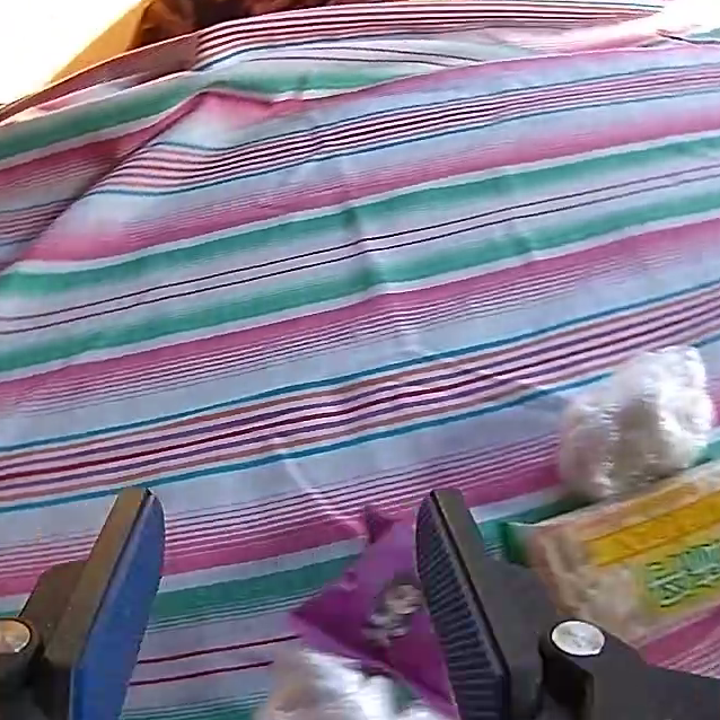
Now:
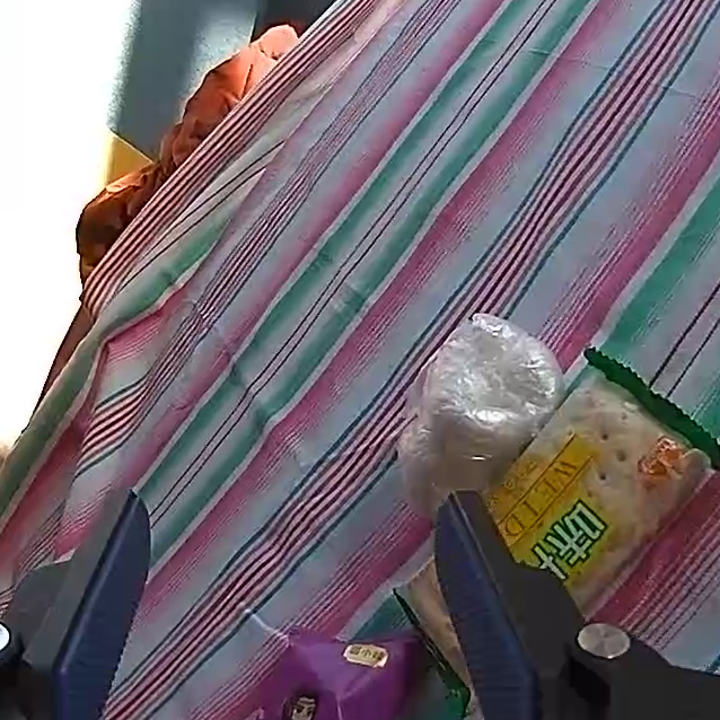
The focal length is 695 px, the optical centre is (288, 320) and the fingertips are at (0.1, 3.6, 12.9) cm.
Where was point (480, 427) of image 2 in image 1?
[665, 433]
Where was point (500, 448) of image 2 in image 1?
[666, 460]
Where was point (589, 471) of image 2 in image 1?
out of view
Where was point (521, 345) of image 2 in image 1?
[698, 393]
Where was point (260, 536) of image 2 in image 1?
[323, 386]
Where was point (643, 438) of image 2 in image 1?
out of view
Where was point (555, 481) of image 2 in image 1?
[702, 513]
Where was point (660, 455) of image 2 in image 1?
out of view
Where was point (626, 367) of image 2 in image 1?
out of view
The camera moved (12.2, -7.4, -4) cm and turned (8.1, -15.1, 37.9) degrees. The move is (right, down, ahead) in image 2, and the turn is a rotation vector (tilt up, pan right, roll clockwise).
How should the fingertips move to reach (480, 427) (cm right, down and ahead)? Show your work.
In image 1: (665, 433)
Lens distortion: too large to triangulate
Depth by eye: about 20.9 cm
Right of the camera: about 6.0 cm
Down from the camera: about 3.3 cm
From the fingertips = (right, down, depth) - fingertips = (6.0, 3.3, 20.9) - (0.1, 3.6, 12.9) = (5.9, -0.3, 8.0) cm
If I closed now, would that point be between the fingertips? no
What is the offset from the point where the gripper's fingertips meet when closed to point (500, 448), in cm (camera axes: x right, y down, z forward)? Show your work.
In image 1: (666, 460)
Lens distortion: too large to triangulate
Depth by eye: about 20.6 cm
Right of the camera: about 6.6 cm
Down from the camera: about 4.0 cm
From the fingertips = (right, down, depth) - fingertips = (6.6, 4.0, 20.6) - (0.1, 3.6, 12.9) = (6.5, 0.4, 7.7) cm
If I closed now, would that point be between the fingertips? no
